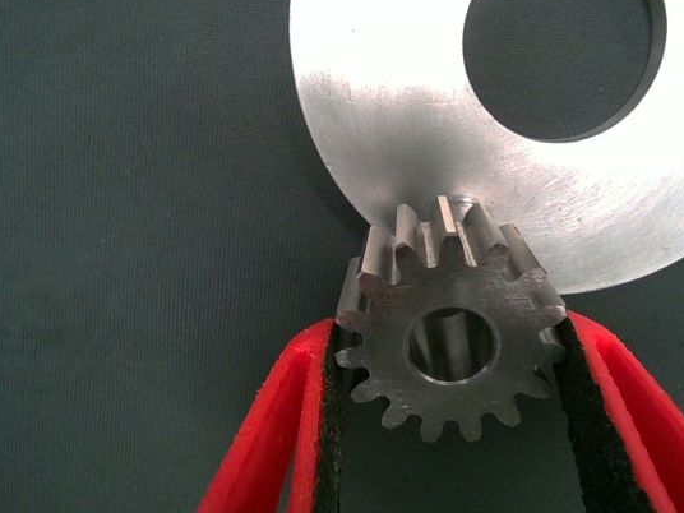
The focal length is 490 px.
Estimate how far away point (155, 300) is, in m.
0.151
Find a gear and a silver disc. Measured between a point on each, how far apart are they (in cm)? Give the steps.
Gear: at (451, 305), depth ≈ 8.3 cm
Silver disc: at (610, 206), depth ≈ 13.2 cm
Gap across the image ≈ 5.1 cm
Depth gap = 13.2 - 8.3 = 4.9 cm
Total distance = √(gap across the image² + depth gap²) = √(5.1² + 4.9²) = 7.1 cm
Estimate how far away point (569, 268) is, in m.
0.137
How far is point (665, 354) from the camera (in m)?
0.151
